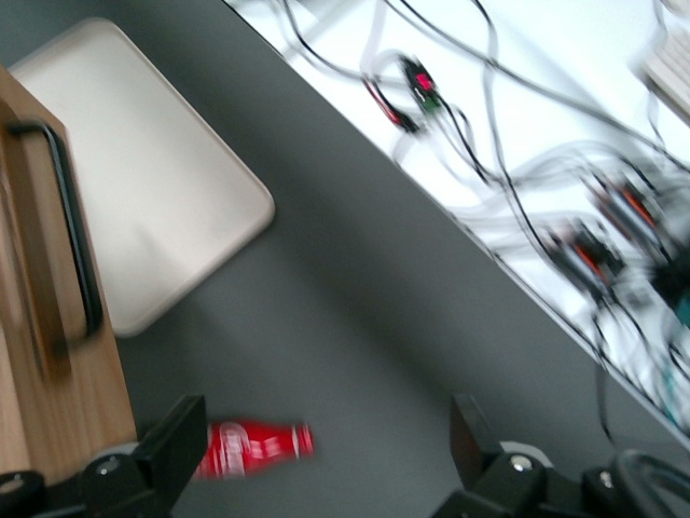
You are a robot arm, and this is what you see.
what's the real distance the surface at (x=295, y=214) to the surface at (x=663, y=157)
In meters, please. -> 0.574 metres
The surface at (x=136, y=256) nearer to the lens than the surface at (x=487, y=30)? Write 1 for yes and 0 for no. -> 1
What is the distance between the camera and the surface at (x=663, y=157) (meters)? -> 0.639 metres
